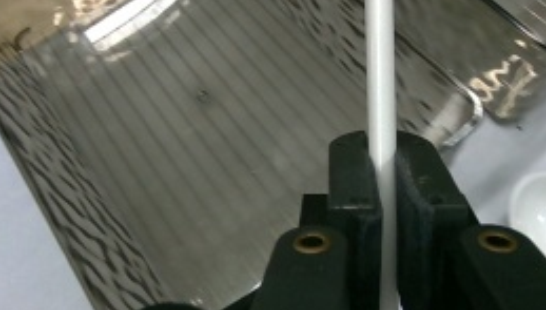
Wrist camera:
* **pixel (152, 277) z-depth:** 23.8cm
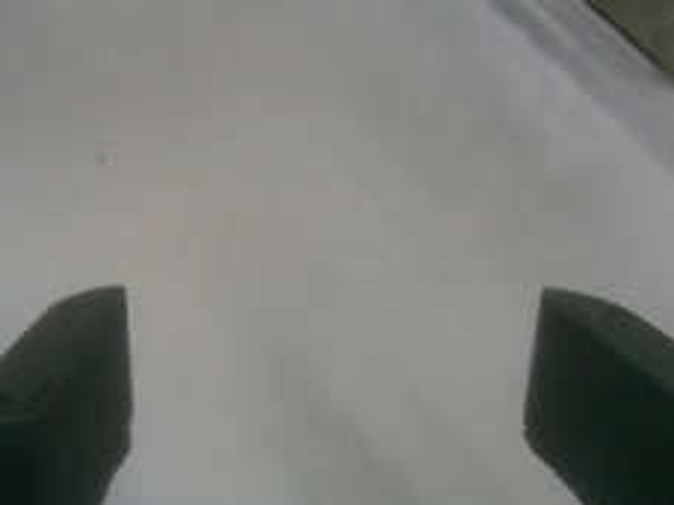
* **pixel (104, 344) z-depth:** 8.3cm
